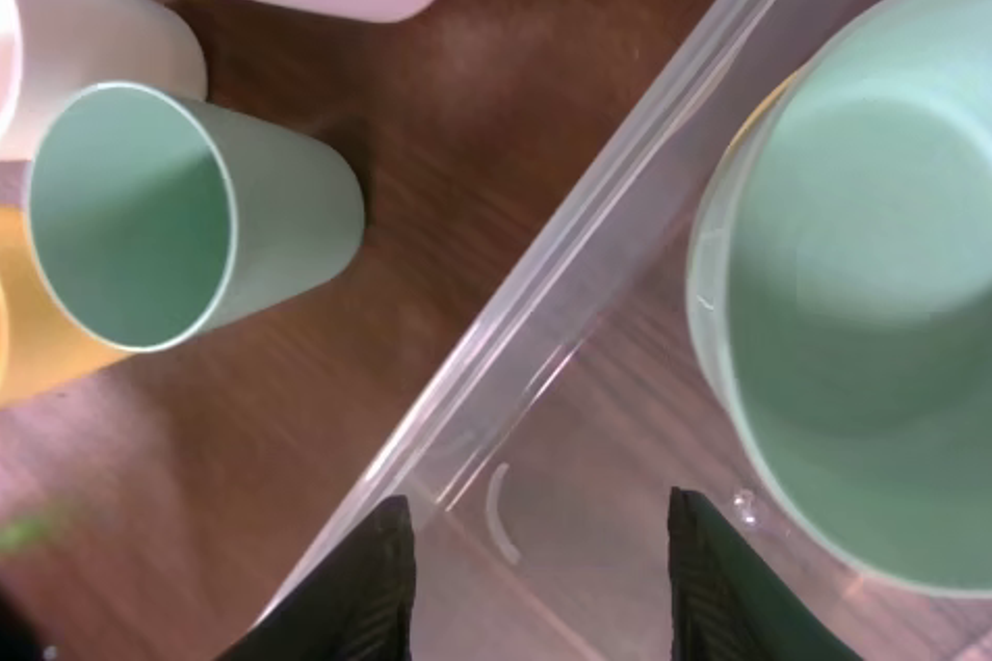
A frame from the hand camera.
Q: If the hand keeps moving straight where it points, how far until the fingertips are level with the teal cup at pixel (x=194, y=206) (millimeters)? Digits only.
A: 170
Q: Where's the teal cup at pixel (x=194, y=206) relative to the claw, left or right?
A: left
